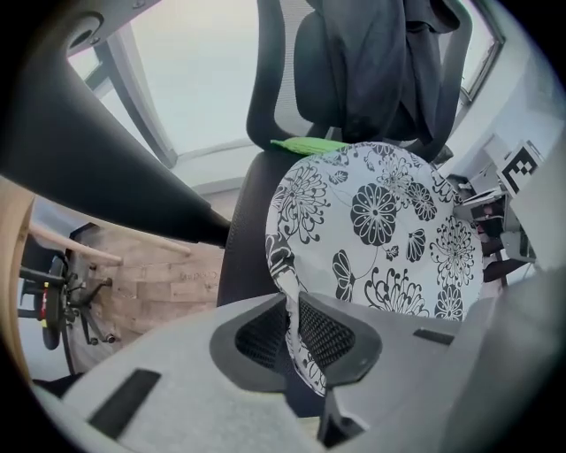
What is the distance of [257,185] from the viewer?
21.7cm

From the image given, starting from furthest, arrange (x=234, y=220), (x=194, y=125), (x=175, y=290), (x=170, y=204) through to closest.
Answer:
(x=194, y=125) > (x=175, y=290) > (x=234, y=220) > (x=170, y=204)

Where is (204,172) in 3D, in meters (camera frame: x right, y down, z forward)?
(-0.514, -0.344, 0.726)

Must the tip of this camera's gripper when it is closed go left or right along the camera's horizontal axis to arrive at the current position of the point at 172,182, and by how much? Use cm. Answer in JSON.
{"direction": "left", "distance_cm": 10.6}

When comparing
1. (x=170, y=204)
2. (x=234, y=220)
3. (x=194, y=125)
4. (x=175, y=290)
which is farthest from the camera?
(x=194, y=125)

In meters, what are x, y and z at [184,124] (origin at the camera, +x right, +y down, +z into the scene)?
(-0.646, -0.648, 0.595)

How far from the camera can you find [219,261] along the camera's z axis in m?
0.595

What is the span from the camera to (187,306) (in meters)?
0.493

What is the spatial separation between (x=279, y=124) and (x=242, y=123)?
676mm

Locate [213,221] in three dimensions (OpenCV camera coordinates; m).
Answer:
(-0.096, -0.007, 0.162)

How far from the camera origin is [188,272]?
22.23 inches

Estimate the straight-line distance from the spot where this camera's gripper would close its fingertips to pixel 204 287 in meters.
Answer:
0.622

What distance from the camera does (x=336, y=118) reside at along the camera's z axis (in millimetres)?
206

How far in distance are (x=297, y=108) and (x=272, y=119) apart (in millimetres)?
52

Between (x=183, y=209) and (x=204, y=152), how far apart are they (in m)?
0.957

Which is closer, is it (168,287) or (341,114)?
(341,114)

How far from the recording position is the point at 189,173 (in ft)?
2.398

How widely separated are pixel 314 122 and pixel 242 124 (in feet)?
2.327

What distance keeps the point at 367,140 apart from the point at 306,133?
0.130 metres

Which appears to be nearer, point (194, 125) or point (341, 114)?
point (341, 114)

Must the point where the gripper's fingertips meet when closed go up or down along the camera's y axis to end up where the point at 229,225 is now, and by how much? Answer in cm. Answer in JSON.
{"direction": "up", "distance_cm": 5.7}

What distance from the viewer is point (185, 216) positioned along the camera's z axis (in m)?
0.116

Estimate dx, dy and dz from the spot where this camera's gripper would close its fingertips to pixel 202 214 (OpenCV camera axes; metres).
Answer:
(-0.105, -0.068, 0.030)

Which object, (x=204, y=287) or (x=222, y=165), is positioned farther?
(x=222, y=165)

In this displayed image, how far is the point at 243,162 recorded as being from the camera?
0.733 meters

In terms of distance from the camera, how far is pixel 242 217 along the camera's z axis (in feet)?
0.617

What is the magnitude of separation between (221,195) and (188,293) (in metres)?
0.573
